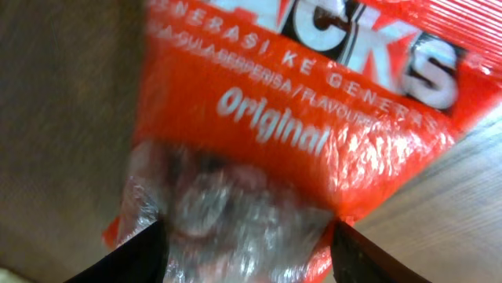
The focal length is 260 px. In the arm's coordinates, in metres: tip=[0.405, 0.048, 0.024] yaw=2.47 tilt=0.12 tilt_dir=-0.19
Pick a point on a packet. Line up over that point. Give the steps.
Packet: pixel (314, 58)
Spot straight below the gripper: (256, 180)
Offset right in the picture ≈ 0.020 m
Offset up in the picture ≈ 0.059 m
Picture right, in the arm's axes = (cos(yaw), sin(yaw)) = (cos(2.47), sin(2.47)) = (-0.783, 0.622)
Picture up, in the arm's axes = (-sin(yaw), cos(yaw)) = (-0.622, -0.783)
Move = offset right × picture right + offset up × picture up = 0.020 × (-0.783, 0.622) + 0.059 × (-0.622, -0.783) = (-0.052, -0.034) m
New position = tip + move = (0.405, 0.048) + (-0.052, -0.034) = (0.353, 0.014) m
Length of the move = √((-0.052)² + (-0.034)²) = 0.062 m
Lined up to begin with (within 0.02 m)? 0.062 ≥ 0.02, so no
